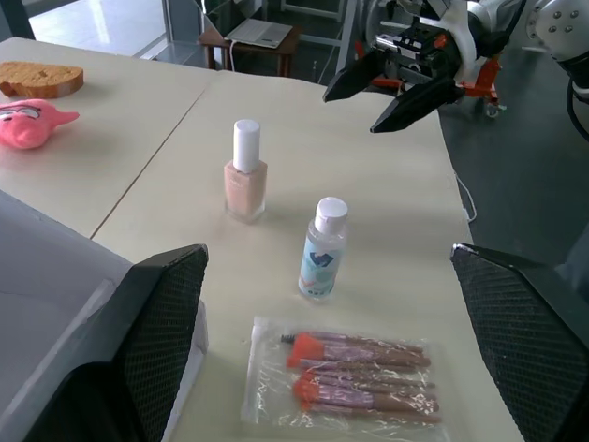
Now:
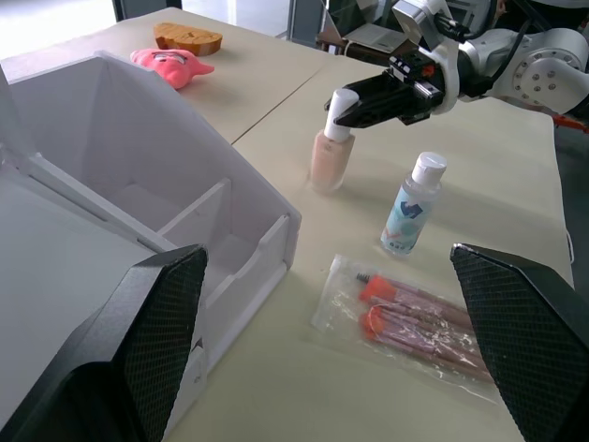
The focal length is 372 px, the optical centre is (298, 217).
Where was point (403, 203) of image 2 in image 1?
[312, 254]
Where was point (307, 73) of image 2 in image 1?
[189, 98]
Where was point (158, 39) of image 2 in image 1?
[1, 86]
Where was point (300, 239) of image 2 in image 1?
[212, 309]
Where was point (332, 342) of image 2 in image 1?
[269, 429]
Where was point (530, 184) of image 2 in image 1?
[430, 184]
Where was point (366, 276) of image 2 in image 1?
[291, 336]
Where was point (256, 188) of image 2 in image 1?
hidden
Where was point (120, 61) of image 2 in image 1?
out of view
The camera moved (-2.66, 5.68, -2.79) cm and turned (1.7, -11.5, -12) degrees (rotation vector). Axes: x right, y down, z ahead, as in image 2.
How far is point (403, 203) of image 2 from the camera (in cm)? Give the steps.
Match in image 1: (312, 254)
Lens distortion: small
Corrected for the turn = (312, 254) rotated by (-1.7, 11.5, 12) degrees = (378, 276)
Shift in y = 276 − 203 = 73 px
Pixels from centre = 276 − 217 = 59 px
Depth = (focal length × move down − pixels from centre × move ahead) / shift = (372 × 5.68 − 59 × (-2.79)) / 73 = (2112.96 − (-164.61)) / 73 = 2277.57 / 73 = 31.2 cm
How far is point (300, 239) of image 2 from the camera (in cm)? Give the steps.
Match in image 1: (212, 309)
Lens distortion: small
Corrected for the turn = (212, 309) rotated by (-1.7, 11.5, 12) degrees = (269, 306)
Shift in y = 306 − 239 = 67 px
Pixels from centre = 306 − 217 = 89 px
Depth = (focal length × move down − pixels from centre × move ahead) / shift = (372 × 5.68 − 89 × (-2.79)) / 67 = (2112.96 − (-248.31)) / 67 = 2361.27 / 67 = 35.2 cm
